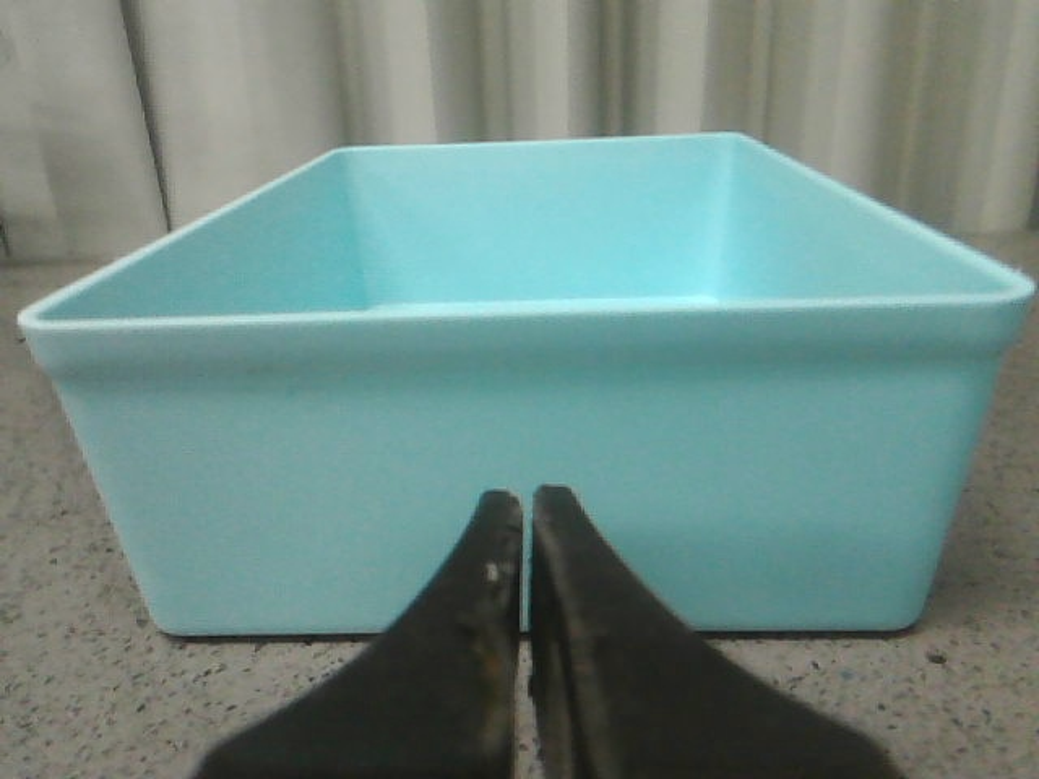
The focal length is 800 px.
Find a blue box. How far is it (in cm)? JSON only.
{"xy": [687, 331], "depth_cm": 18.1}
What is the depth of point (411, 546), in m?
0.21
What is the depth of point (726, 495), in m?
0.20
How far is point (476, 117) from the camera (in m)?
0.65
